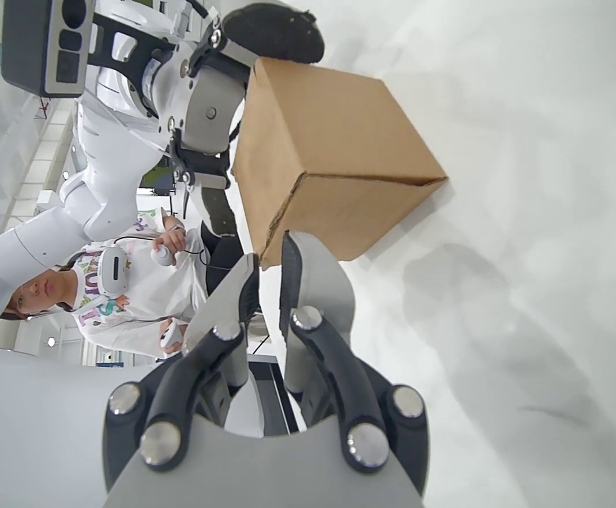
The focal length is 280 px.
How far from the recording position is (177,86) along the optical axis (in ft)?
0.60

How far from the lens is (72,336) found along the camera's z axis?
3.92m

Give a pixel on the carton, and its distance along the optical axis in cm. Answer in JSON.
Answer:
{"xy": [333, 150], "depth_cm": 11.9}

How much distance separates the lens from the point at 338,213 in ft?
0.46

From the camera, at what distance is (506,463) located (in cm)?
12.7

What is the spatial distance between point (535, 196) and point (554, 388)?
7.5 centimetres

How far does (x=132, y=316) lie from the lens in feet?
2.60

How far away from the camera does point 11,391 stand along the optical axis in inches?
11.84

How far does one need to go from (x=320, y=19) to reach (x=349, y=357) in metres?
0.26

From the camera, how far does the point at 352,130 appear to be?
13.2 centimetres

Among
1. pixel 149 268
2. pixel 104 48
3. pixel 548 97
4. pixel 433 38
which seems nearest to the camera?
pixel 548 97

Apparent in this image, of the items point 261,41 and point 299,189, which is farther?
point 261,41

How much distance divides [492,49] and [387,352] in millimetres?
173

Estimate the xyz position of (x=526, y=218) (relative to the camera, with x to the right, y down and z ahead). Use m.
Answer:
(0.087, -0.014, 0.112)

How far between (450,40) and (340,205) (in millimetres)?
94

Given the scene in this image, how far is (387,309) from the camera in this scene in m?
0.19

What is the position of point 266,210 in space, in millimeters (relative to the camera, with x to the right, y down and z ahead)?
(-22, -24, 143)

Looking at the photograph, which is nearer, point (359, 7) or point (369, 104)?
point (369, 104)
